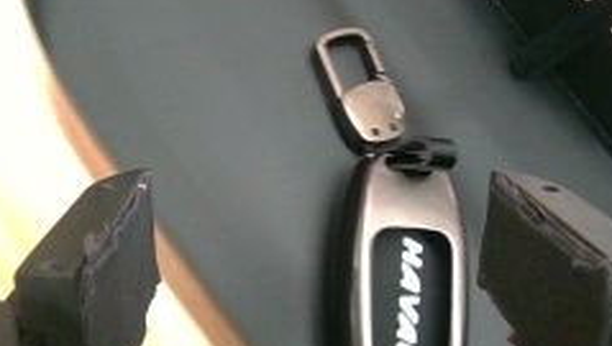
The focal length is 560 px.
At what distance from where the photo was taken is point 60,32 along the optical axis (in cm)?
17.5

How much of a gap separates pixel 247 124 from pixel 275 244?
1.60 inches

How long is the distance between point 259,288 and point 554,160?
0.385 feet

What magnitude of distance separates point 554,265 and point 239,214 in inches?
4.27

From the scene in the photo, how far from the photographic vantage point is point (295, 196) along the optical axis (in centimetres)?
18.1

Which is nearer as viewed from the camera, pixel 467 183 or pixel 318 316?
pixel 318 316

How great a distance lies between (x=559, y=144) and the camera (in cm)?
20.9

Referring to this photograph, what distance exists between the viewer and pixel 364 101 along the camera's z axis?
0.186 m

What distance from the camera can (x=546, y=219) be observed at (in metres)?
0.086

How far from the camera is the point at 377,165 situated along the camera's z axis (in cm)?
17.1

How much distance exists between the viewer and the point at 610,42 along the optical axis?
0.192m

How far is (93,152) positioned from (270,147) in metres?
0.056

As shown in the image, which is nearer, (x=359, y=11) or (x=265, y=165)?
(x=265, y=165)

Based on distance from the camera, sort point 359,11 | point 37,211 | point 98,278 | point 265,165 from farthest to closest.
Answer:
1. point 359,11
2. point 265,165
3. point 37,211
4. point 98,278

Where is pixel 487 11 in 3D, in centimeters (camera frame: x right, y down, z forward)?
(6.9, -6.1, 21.7)

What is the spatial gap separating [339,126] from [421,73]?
3.9cm

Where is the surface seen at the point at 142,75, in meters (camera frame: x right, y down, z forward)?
(-0.054, -0.032, 0.178)

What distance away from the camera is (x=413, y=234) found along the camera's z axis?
6.63 inches

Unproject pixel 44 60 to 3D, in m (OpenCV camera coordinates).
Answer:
(-0.083, -0.036, 0.172)

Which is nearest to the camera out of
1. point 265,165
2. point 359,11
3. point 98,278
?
point 98,278

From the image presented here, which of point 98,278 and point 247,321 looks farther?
point 247,321

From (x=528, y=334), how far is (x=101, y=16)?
0.157 metres

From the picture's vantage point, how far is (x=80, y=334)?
0.067 meters
